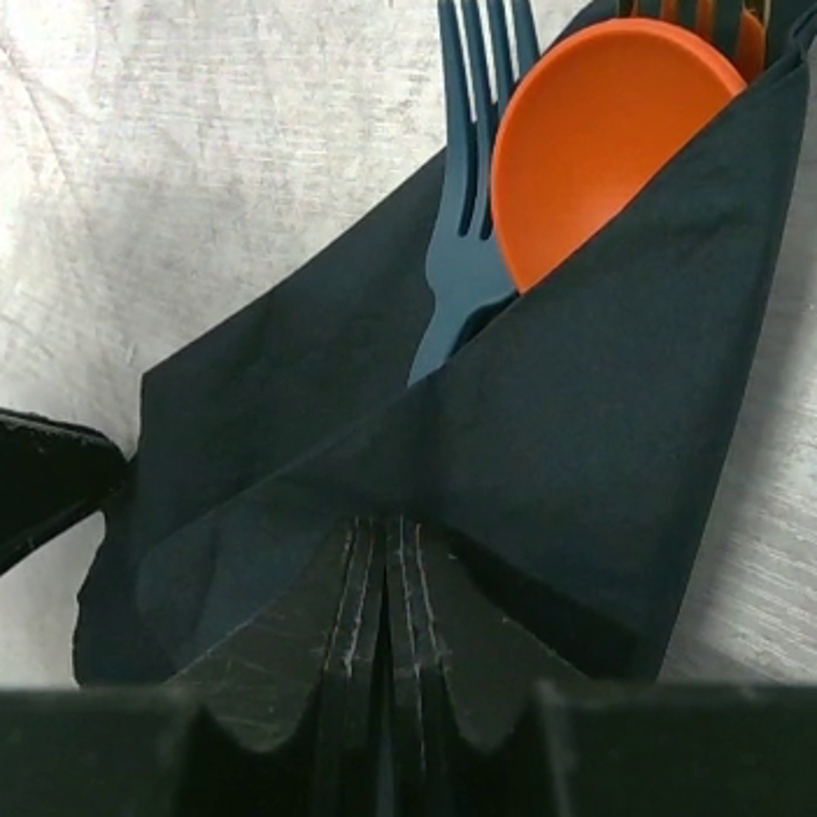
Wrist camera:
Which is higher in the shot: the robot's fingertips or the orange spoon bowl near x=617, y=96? The orange spoon bowl near x=617, y=96.
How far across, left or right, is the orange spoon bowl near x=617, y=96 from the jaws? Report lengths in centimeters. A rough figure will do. 3 right
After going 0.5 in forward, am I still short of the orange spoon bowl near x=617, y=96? Yes.
